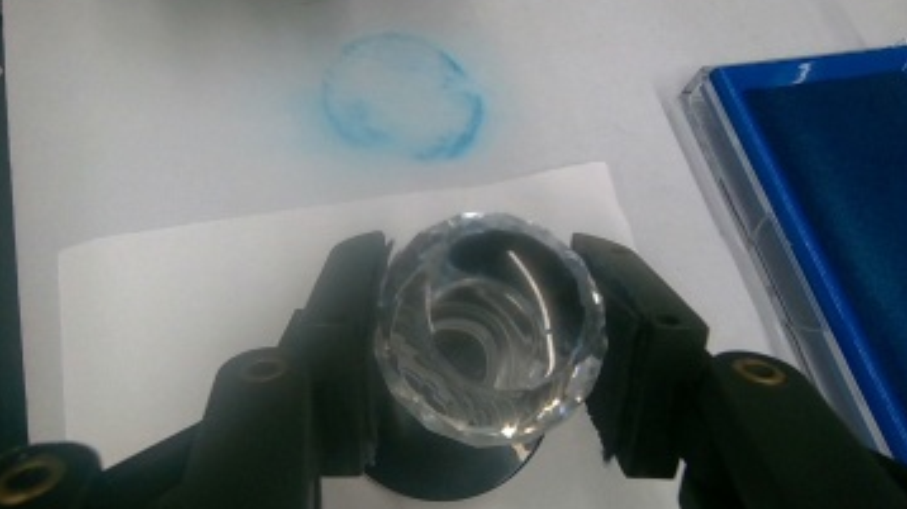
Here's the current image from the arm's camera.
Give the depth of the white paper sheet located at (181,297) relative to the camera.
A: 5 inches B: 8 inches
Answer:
A
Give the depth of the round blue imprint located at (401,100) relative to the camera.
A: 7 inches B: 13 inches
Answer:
A
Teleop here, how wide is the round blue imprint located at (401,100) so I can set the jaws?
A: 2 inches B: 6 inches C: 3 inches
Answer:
A
